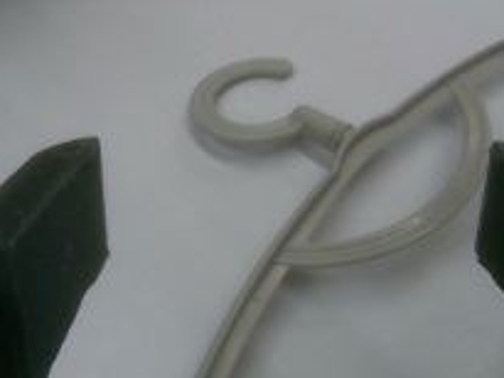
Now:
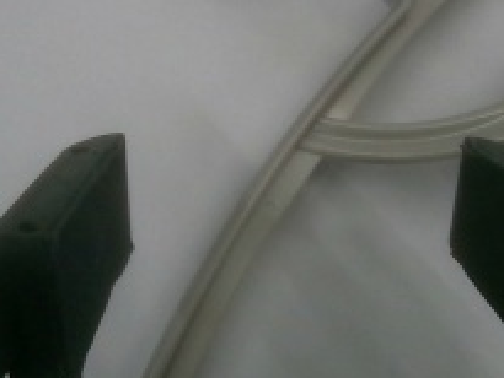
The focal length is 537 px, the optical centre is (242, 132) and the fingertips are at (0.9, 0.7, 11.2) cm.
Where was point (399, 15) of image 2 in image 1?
[332, 175]
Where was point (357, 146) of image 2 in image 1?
[316, 257]
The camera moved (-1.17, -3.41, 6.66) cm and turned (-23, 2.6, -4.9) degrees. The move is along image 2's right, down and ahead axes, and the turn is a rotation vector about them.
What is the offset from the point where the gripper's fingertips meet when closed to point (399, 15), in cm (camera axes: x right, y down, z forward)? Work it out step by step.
In image 1: (332, 175)
Lens distortion: small
With the camera's turn undone = (332, 175) rotated by (23, -2.6, 4.9) degrees = (316, -39)
Disparity in x = 316 - 399 = -83 px
Pixels from centre = 316 - 242 = 74 px
Depth = (focal length × move right - pixels from centre × move ahead) / disparity = (537 × (-1.17) - 74 × 6.66) / (-83) = (-628.29 - 492.84) / (-83) = -1121.13 / (-83) = 13.5 cm
Right of the camera = (x - centre x) × depth / focal length = (399 - 242) × 13.5 / 537 = 3.9 cm
Down from the camera = (y - centre y) × depth / focal length = (15 - 132) × 13.5 / 537 = -2.9 cm
From the fingertips = (right, down, depth) - fingertips = (3.9, -2.9, 13.5) - (0.9, 0.7, 11.2) = (3.0, -3.6, 2.3) cm
Between the fingers? no
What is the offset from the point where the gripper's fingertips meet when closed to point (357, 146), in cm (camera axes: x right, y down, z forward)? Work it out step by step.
In image 1: (316, 257)
Lens distortion: small
With the camera's turn undone = (316, 257) rotated by (23, -2.6, 4.9) degrees = (289, 43)
Disparity in y = 43 - 146 = -103 px
Pixels from centre = 43 - 132 = -89 px
Depth = (focal length × move down - pixels from centre × move ahead) / disparity = (537 × (-3.41) - (-89) × 6.66) / (-103) = (-1831.17 - (-592.74)) / (-103) = -1238.43 / (-103) = 12.0 cm
Right of the camera = (x - centre x) × depth / focal length = (357 - 242) × 12.0 / 537 = 2.6 cm
Down from the camera = (y - centre y) × depth / focal length = (146 - 132) × 12.0 / 537 = 0.3 cm
From the fingertips = (right, down, depth) - fingertips = (2.6, 0.3, 12.0) - (0.9, 0.7, 11.2) = (1.7, -0.4, 0.8) cm
Between the fingers? maybe
